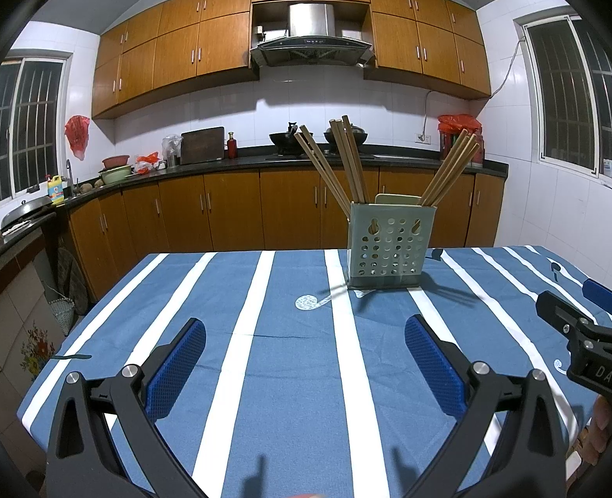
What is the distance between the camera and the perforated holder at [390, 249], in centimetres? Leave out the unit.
35.2

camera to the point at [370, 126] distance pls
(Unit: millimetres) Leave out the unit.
1810

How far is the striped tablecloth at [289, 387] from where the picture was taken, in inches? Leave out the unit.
8.6

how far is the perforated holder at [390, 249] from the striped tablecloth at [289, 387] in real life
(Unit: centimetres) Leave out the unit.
24.3

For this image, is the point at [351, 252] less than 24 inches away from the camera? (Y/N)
Y

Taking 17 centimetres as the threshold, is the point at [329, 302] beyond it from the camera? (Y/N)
Y

